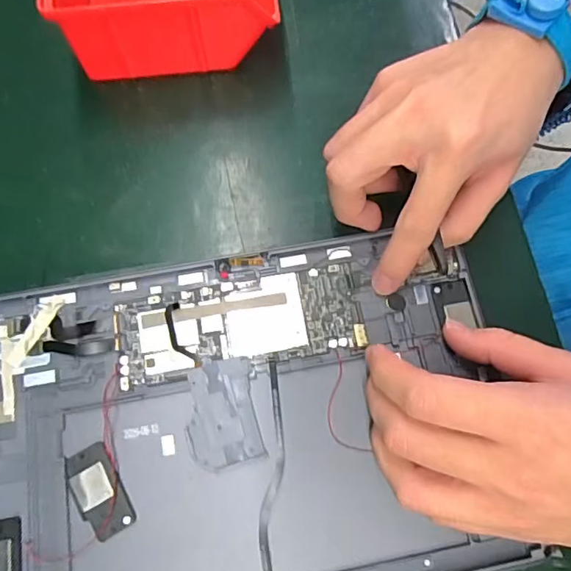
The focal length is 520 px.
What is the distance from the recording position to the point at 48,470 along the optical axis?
9.88 inches

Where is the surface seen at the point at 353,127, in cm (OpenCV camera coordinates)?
(3.4, -7.8, 24.8)

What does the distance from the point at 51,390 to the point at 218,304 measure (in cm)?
9.0

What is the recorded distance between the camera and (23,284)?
0.987ft

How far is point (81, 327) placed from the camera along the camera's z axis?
0.267 meters

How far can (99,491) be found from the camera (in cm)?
24.6

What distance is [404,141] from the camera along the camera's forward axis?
0.231 m

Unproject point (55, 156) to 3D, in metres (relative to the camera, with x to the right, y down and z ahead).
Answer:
(-0.142, -0.081, 0.320)

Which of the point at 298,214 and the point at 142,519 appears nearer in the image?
the point at 142,519

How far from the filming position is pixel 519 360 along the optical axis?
0.234 m

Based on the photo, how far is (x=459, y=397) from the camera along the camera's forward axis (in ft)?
0.663

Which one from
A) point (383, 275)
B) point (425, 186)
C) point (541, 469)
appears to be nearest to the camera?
point (541, 469)

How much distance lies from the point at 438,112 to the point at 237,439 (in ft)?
0.585

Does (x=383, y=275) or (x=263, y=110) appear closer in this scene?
(x=383, y=275)

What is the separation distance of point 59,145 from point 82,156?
18 millimetres

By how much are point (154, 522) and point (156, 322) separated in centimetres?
9.2

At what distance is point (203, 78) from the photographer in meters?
0.337

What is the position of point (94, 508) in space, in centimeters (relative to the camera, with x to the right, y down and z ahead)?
(-8.7, 10.0, 24.5)

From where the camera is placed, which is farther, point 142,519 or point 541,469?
point 142,519

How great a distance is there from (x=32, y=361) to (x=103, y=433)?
51 mm

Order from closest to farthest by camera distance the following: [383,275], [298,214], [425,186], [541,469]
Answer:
[541,469], [425,186], [383,275], [298,214]

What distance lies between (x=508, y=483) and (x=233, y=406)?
125mm

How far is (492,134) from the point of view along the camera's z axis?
0.226 m
